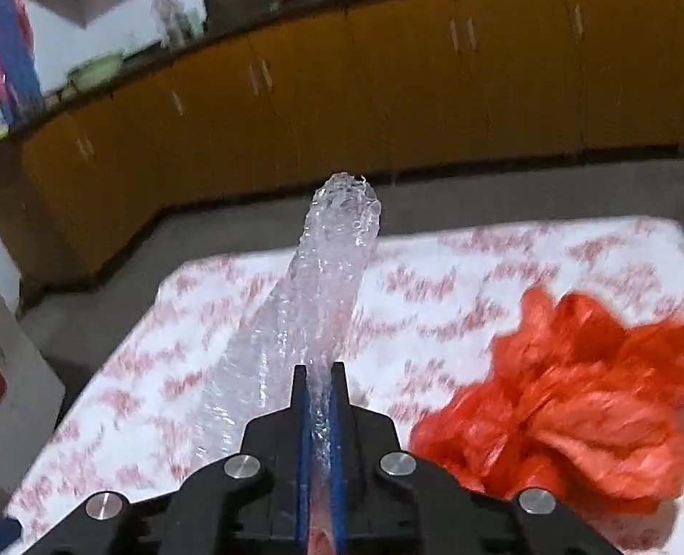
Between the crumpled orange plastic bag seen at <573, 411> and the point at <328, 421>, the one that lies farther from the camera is the crumpled orange plastic bag seen at <573, 411>.
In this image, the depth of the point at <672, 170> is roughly one hundred twenty-eight centimetres.
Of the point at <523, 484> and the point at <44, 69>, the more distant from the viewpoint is the point at <44, 69>.
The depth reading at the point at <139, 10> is one hundred ninety-nine centimetres.
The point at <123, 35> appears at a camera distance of two hundred nine centimetres.
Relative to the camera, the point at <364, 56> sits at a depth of one hundred forty-three centimetres.
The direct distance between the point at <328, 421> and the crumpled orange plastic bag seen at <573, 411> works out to thirteen centimetres.
